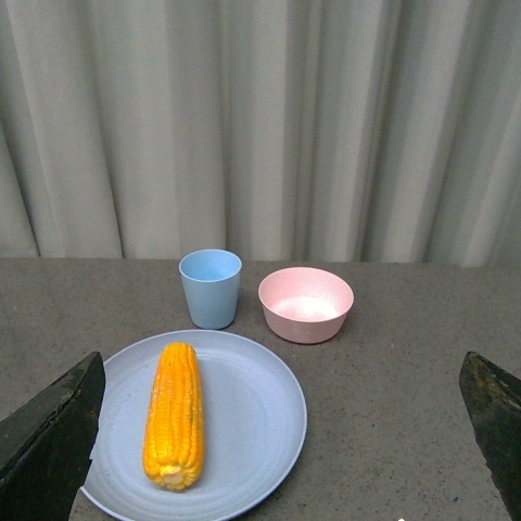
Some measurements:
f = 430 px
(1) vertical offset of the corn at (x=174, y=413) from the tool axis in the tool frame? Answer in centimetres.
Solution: 23.0 centimetres down
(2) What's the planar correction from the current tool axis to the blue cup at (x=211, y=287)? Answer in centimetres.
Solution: 4.1 centimetres to the left; 20.6 centimetres down
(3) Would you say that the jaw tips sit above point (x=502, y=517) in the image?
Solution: yes
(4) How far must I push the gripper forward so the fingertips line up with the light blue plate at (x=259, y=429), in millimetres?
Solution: 205 millimetres
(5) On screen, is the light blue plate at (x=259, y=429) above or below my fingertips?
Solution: below
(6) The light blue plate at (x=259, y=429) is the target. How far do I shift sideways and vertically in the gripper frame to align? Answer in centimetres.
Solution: 1.2 centimetres to the right; 27.4 centimetres down
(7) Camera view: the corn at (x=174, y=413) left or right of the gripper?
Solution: left
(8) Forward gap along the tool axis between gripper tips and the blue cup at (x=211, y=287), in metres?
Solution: 0.350 metres
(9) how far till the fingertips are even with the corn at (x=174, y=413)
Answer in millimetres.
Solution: 186 millimetres
